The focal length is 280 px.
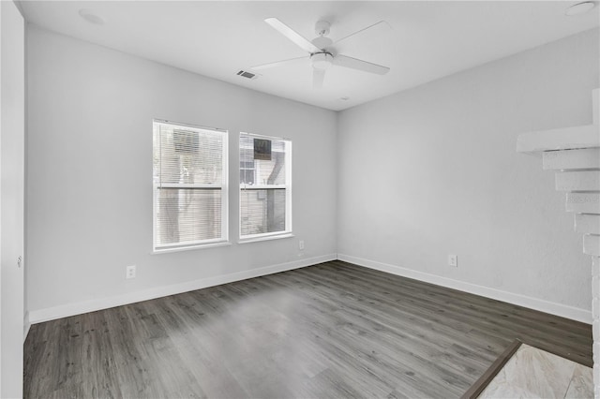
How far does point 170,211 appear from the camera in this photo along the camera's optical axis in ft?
11.1

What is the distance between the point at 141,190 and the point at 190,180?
1.91 feet

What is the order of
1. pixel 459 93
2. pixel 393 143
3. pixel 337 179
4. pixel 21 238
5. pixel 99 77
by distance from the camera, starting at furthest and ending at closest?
pixel 337 179, pixel 393 143, pixel 459 93, pixel 99 77, pixel 21 238

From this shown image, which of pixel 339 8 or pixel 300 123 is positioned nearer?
pixel 339 8

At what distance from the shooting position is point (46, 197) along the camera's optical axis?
2.60 metres

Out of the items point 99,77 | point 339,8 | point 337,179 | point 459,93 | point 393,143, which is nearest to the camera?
point 339,8

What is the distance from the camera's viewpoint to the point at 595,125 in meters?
0.98

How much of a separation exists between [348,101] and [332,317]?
10.8ft

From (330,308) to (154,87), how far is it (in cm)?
310

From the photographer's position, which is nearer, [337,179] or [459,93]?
[459,93]

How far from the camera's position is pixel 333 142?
5070 millimetres

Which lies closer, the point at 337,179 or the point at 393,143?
the point at 393,143

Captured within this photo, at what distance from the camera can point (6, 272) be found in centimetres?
118

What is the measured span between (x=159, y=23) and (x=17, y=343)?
2.52 metres

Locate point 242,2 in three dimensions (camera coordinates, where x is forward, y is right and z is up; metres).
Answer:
(2.22, -0.45, 1.55)

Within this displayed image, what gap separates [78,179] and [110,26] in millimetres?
1444

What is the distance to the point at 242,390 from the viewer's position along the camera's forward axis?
1.70m

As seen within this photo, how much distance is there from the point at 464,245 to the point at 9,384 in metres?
3.97

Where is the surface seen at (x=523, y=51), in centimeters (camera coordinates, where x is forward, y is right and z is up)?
(297, 235, 155)

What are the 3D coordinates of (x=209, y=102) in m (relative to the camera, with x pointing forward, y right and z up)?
(3.60, -1.15, 1.24)

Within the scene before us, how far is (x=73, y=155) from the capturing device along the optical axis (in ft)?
8.95

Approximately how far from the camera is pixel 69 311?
2697 millimetres

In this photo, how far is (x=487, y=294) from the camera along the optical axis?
3.26m
